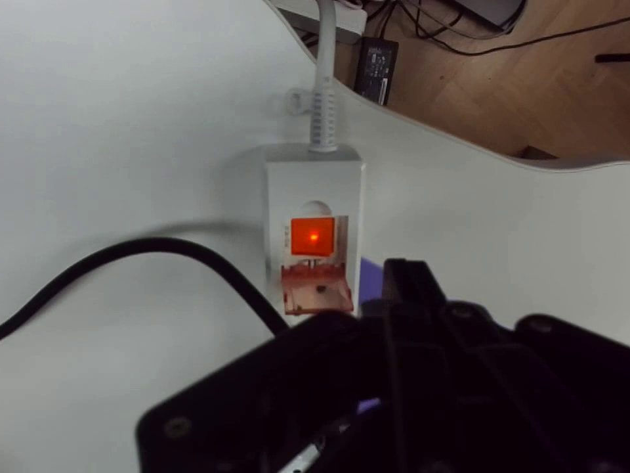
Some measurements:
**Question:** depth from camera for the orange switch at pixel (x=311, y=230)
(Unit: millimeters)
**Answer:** 236

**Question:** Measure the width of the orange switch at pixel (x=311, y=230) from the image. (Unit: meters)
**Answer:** 0.021

